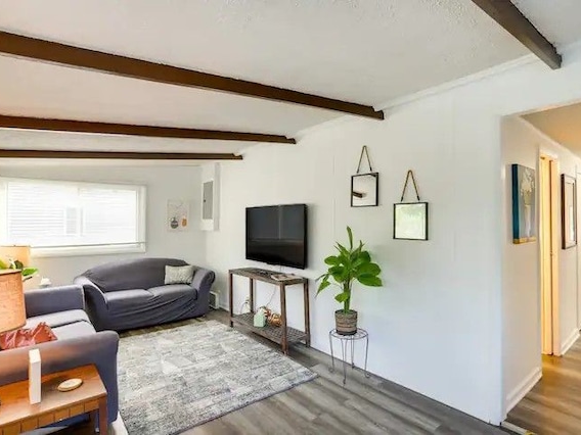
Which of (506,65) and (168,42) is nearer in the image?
(168,42)

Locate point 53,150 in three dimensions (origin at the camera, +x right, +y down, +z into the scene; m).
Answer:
(-2.75, -0.78, 4.23)

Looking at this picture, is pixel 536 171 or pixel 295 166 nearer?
pixel 536 171

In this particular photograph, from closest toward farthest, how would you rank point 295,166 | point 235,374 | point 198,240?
point 235,374 → point 295,166 → point 198,240

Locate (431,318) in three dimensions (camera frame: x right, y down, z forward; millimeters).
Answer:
(1128, 808, 2870)

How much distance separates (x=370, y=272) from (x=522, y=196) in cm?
132

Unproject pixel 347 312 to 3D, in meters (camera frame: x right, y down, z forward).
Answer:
(0.51, 0.85, 3.19)

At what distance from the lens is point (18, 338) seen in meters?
2.49

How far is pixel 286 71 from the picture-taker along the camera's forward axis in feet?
7.53

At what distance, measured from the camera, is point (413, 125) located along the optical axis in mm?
2999

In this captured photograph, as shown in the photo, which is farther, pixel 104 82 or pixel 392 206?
pixel 392 206

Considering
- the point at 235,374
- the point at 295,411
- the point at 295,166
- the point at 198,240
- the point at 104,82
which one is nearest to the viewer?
the point at 104,82

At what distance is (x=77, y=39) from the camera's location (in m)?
1.78

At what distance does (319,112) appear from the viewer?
3.32 metres

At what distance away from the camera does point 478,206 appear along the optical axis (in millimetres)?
2580

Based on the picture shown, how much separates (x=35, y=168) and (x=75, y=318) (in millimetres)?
2490

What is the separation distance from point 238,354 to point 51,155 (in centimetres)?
309

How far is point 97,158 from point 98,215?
1.45m

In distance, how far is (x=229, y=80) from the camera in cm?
234

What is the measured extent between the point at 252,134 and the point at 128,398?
2.71 m

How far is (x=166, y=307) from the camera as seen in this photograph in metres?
4.90

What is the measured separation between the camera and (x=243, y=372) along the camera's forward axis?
3344mm

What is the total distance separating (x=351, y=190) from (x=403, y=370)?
1.69 m
